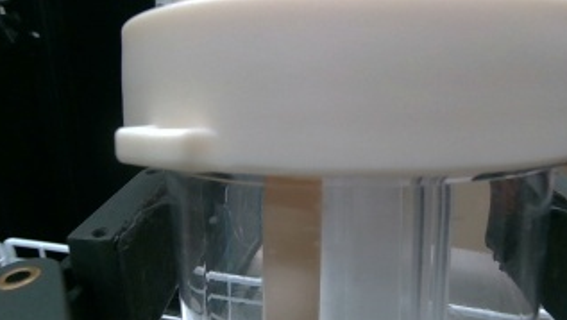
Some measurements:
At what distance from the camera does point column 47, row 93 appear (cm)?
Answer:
119.0 cm.
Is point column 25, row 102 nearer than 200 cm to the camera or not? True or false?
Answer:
True.
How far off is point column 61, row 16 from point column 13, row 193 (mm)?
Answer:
551 mm.
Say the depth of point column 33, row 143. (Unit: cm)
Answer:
125.9 cm.
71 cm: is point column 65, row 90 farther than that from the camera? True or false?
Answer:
True.
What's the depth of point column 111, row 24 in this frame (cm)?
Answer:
125.3 cm.
